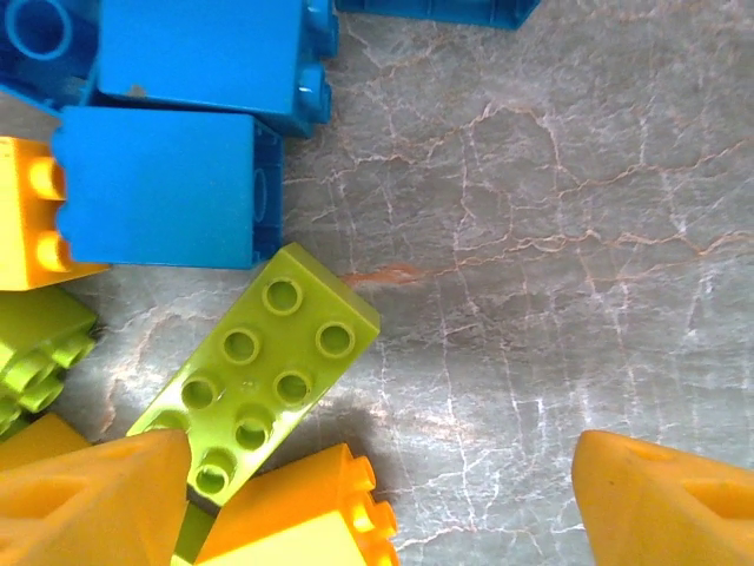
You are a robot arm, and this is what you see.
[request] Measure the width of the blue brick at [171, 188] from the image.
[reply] 3.1 cm
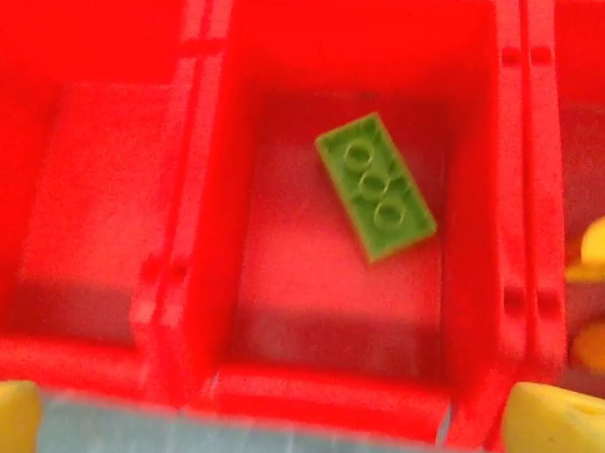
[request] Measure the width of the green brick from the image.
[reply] 3.4 cm
